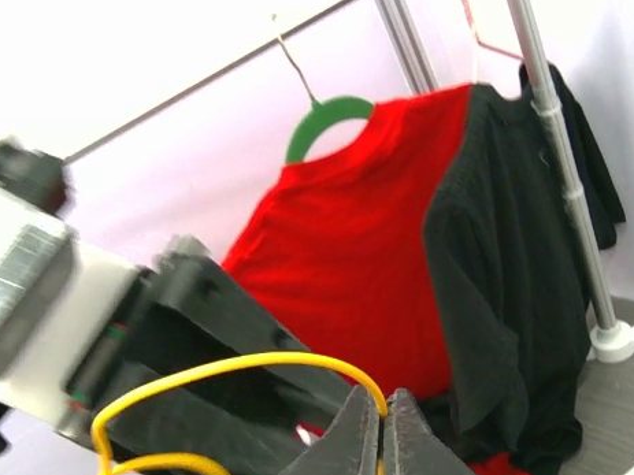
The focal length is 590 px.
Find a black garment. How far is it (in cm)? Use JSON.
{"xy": [508, 282], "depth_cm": 56.1}
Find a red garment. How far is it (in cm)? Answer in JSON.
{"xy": [327, 262], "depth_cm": 59.2}
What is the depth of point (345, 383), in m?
0.219
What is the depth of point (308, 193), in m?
0.552
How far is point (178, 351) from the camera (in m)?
0.202
